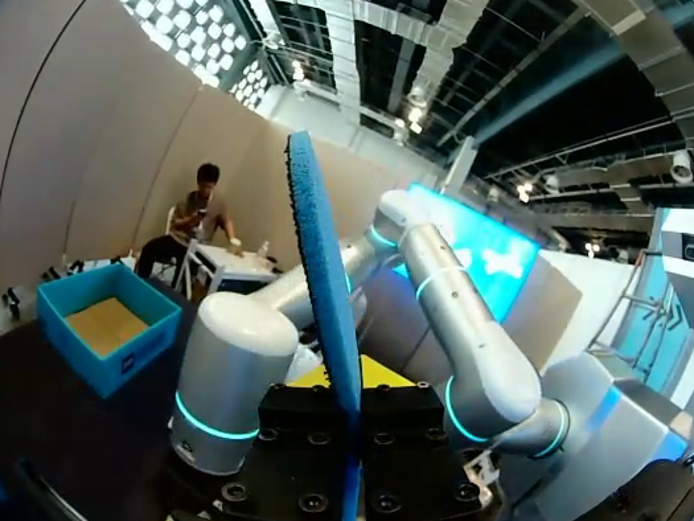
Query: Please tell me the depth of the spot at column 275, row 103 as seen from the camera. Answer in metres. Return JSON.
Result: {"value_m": 6.97}
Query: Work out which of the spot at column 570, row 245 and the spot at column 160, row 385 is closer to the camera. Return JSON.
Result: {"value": "spot at column 160, row 385"}
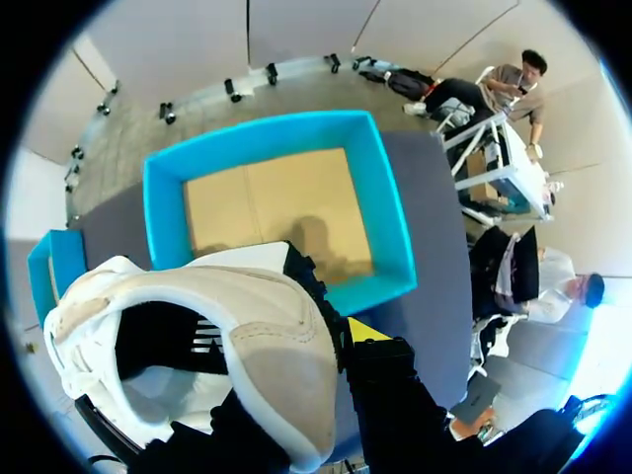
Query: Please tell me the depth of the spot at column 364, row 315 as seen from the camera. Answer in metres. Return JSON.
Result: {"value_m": 0.43}
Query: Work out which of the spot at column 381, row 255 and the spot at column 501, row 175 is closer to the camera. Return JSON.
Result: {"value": "spot at column 381, row 255"}
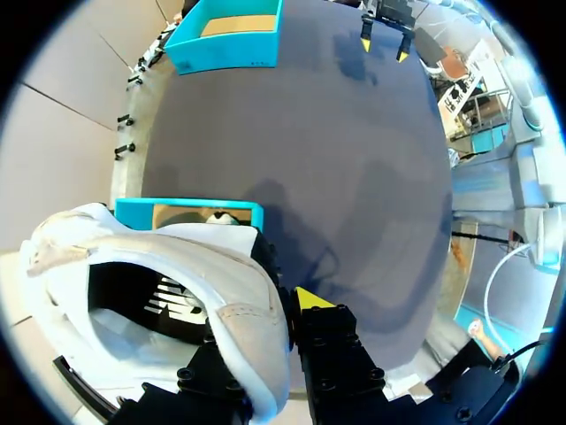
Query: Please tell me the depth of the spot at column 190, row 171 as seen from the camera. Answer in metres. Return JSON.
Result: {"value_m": 0.41}
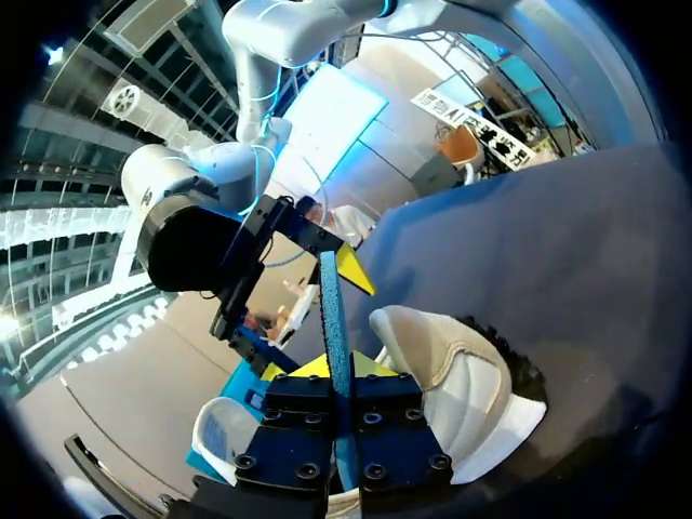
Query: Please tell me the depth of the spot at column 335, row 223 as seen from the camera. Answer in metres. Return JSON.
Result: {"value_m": 1.82}
